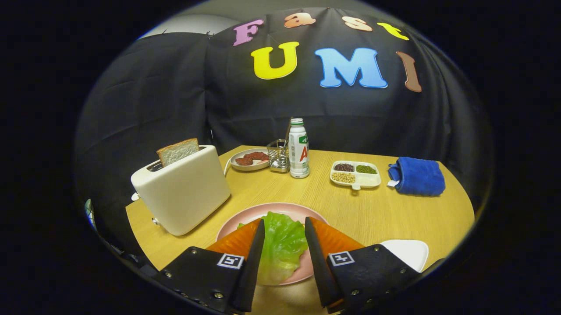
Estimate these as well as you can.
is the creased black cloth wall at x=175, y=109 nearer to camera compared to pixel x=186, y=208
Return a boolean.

false

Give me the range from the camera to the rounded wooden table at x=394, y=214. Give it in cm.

23.6 cm

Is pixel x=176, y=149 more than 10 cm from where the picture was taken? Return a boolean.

true

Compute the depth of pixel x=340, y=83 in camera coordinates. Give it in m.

0.565 m

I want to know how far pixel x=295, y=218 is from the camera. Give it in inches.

11.3 in

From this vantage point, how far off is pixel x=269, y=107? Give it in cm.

75.5 cm

